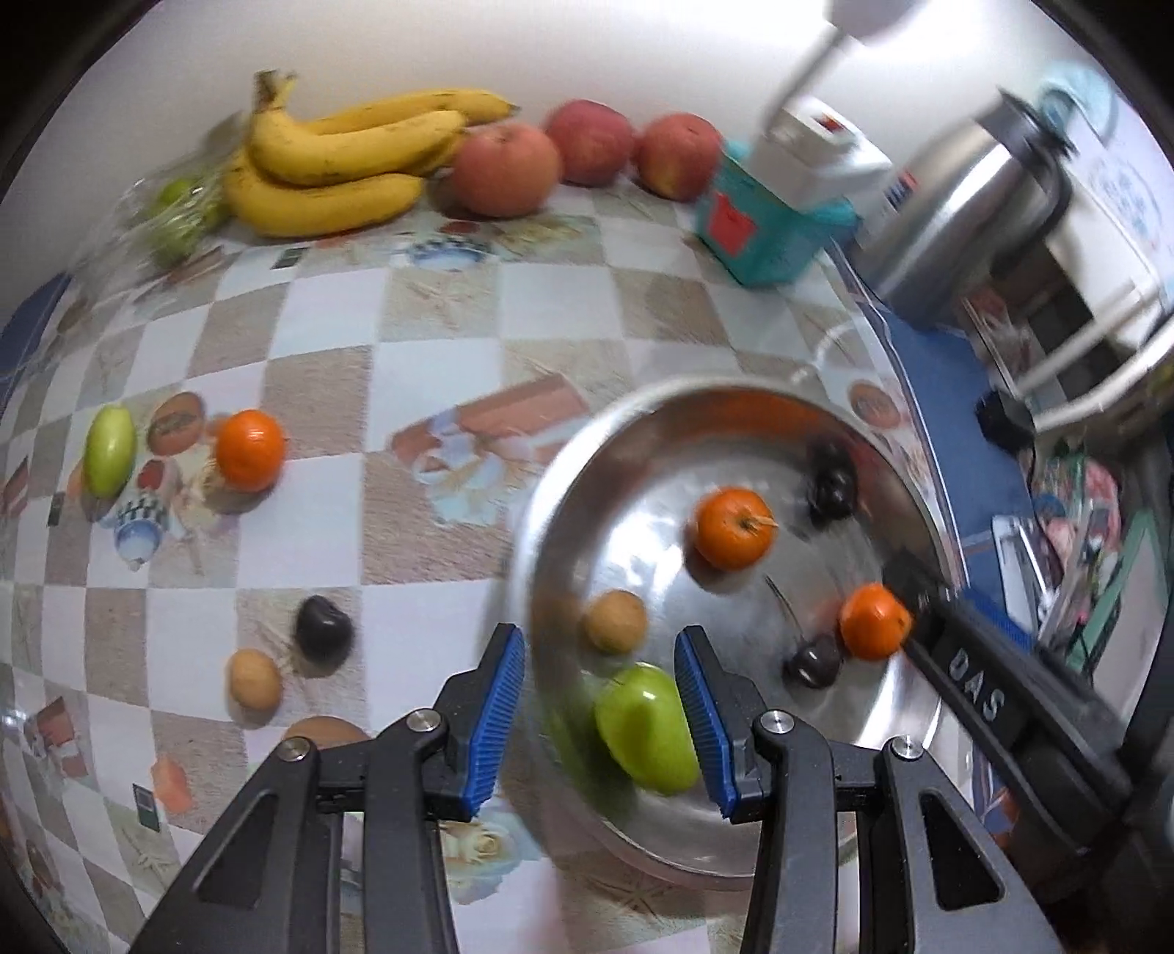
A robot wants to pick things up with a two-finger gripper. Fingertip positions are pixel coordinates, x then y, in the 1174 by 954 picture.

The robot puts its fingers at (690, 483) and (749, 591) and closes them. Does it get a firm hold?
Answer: Yes

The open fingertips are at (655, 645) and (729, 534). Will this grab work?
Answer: No

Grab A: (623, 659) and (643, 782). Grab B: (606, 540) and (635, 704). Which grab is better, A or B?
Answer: B

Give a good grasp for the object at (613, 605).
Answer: [[596, 570], [626, 677]]

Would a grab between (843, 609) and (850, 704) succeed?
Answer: No

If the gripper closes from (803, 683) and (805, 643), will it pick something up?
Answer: No

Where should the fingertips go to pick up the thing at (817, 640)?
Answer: [[802, 710], [804, 615]]

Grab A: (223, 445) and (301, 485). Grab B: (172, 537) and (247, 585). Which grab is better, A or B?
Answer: A

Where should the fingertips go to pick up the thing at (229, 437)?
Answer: [[225, 511], [298, 414]]

